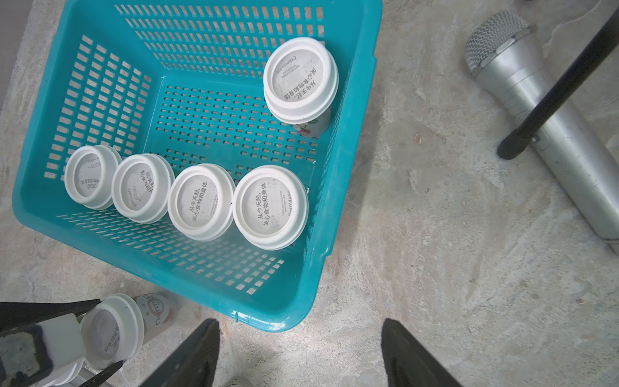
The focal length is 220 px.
To guide a person at the camera from the silver microphone to the yogurt cup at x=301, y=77, do I say go right or left?

left

Which side of the yogurt cup is the inner side, facing the silver microphone, in the image, left or right?

right

